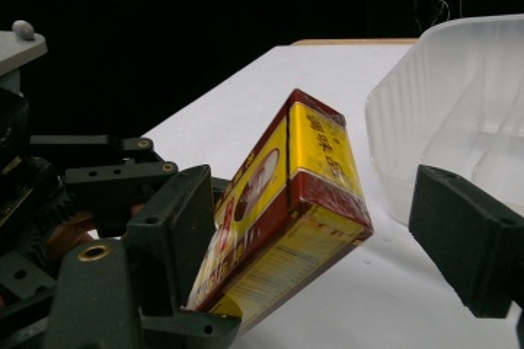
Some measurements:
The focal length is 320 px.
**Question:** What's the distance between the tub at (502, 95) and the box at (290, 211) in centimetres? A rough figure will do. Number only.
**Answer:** 25

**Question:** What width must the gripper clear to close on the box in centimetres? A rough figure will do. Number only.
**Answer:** 7

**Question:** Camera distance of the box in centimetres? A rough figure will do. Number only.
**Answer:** 8

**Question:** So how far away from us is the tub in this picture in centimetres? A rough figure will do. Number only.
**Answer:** 24

